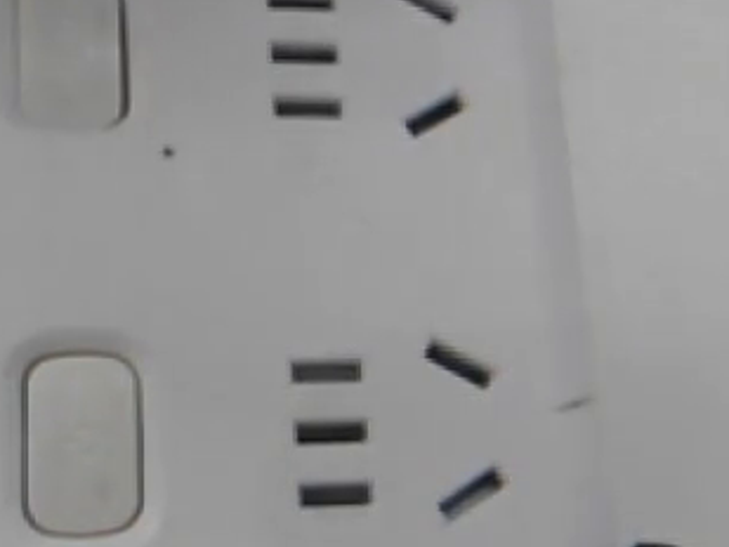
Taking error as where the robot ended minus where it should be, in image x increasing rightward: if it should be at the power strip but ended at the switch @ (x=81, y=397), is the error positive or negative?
negative
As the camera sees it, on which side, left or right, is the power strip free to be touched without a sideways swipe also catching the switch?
right
